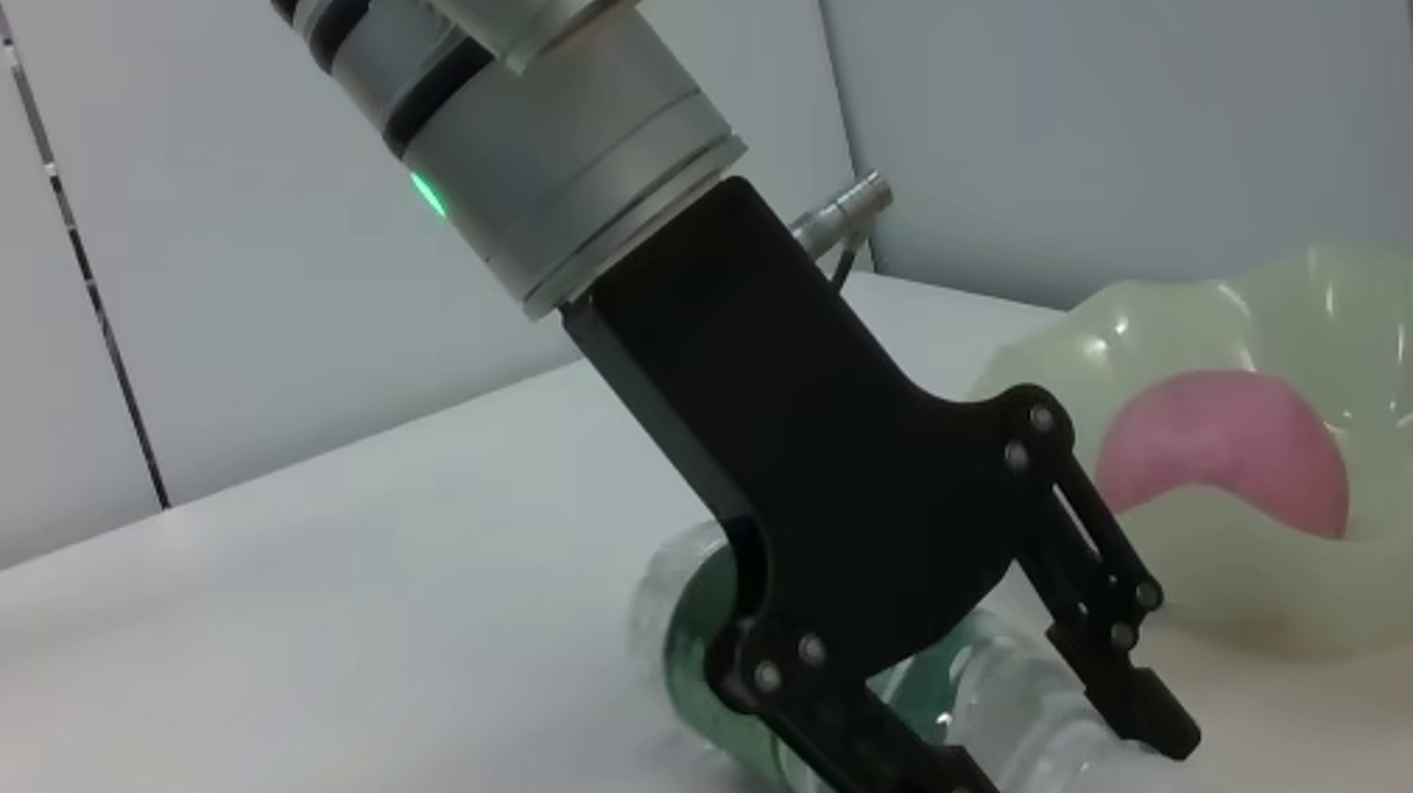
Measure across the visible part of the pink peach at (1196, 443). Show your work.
Actual span ≈ 6.7 cm
Opposite edges: (1106, 432), (1344, 461)
Apparent span = √((1344 - 1106)² + (461 - 432)²) = 240 px
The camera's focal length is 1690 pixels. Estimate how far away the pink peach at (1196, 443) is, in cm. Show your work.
Depth = focal length · actual span / apparent span = 1690 · 6.7 / 240 = 47.2 cm
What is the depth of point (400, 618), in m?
0.619
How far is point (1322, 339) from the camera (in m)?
0.588
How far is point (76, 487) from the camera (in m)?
0.806
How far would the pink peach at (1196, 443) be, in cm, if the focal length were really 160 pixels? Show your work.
Depth = focal length · actual span / apparent span = 160 · 6.7 / 240 = 4.5 cm
